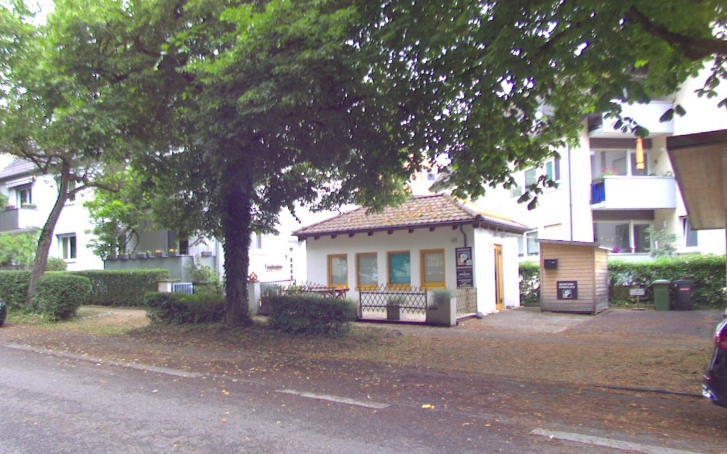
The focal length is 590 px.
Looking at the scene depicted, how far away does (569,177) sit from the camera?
24.0 metres

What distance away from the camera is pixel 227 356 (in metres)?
10.2

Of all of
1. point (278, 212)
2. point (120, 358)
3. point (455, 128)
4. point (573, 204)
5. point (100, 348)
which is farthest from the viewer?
point (573, 204)

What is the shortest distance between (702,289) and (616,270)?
238cm

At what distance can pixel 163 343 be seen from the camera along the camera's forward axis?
1203cm

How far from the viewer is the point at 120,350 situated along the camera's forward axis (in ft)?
35.3

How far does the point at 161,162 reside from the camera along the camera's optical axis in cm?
1346

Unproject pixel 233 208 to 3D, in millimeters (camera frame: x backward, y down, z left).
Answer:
(-12326, -379, 2782)

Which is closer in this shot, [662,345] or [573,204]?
[662,345]

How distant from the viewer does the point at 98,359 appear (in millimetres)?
9471

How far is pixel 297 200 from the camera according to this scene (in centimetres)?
1310

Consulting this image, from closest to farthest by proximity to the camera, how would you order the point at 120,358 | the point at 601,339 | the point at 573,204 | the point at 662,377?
1. the point at 662,377
2. the point at 120,358
3. the point at 601,339
4. the point at 573,204

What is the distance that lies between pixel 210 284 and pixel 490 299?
1058 cm

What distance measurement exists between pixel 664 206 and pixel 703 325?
9.47 meters

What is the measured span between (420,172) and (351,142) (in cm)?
172

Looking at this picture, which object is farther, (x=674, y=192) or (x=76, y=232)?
(x=76, y=232)

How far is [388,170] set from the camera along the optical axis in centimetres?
1373

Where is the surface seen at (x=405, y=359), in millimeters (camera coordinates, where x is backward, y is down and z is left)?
(-10054, 2195, -697)

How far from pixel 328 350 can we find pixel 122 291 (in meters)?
13.6

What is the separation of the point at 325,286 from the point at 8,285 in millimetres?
10266

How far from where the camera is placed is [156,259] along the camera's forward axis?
21.8 metres

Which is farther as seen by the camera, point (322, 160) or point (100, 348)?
point (322, 160)

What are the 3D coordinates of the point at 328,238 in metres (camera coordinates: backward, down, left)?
(-20.24, 0.38, 1.25)
